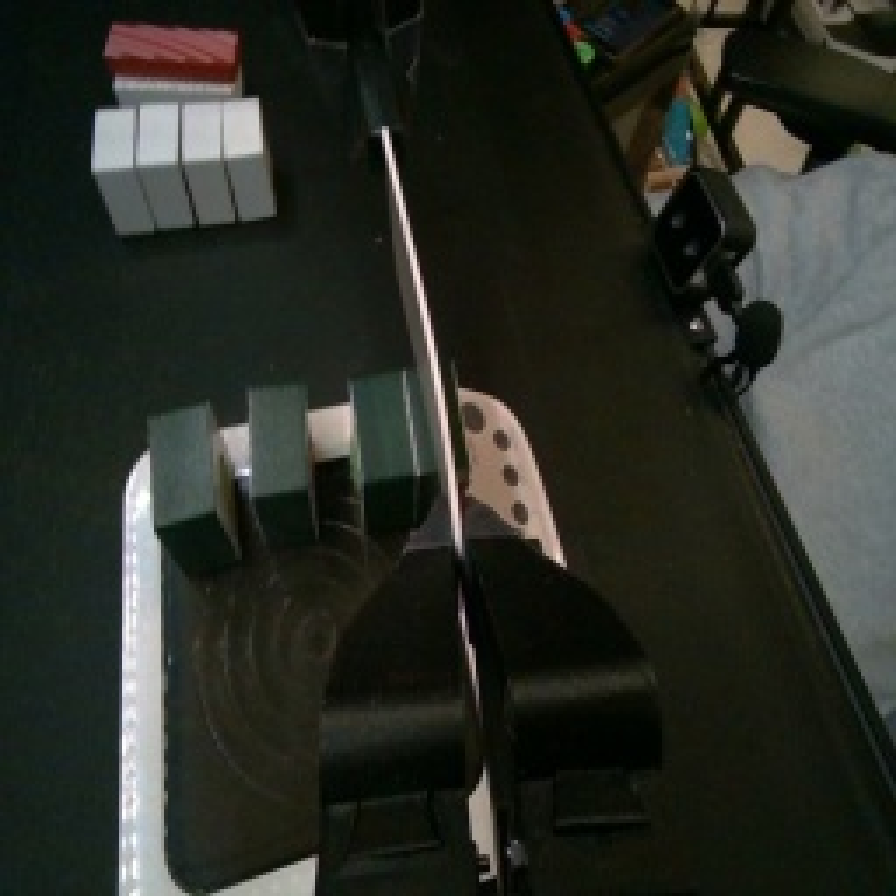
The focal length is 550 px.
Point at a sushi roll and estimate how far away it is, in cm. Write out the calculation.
Position in the image: (281, 463)
Endpoints: (251, 469), (311, 464)
Size in the image = √((311 - 251)² + (469 - 464)²) = 60 px
Actual size ≈ 2.1 cm
Depth = focal length · actual size / size in the image = 550 · 2.1 / 60 = 19.2 cm
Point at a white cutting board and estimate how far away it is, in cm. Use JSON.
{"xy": [264, 666], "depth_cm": 21.2}
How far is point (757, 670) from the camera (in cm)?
26.6
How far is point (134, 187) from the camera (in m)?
0.293
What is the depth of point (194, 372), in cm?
28.5
